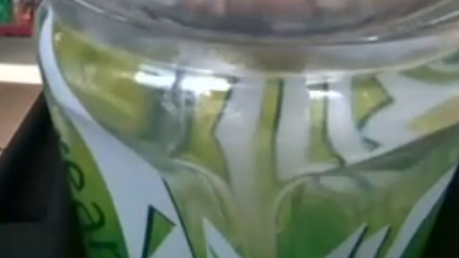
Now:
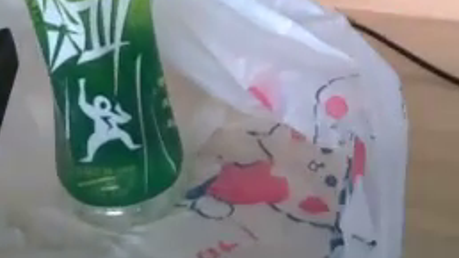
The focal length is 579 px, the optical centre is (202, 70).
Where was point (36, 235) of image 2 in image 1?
out of view
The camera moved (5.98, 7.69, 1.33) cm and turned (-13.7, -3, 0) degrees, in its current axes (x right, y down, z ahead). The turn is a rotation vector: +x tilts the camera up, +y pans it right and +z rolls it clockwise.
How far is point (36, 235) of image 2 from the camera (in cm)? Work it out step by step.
Match in image 1: out of view, so can't triangulate
Estimated depth: about 29.3 cm
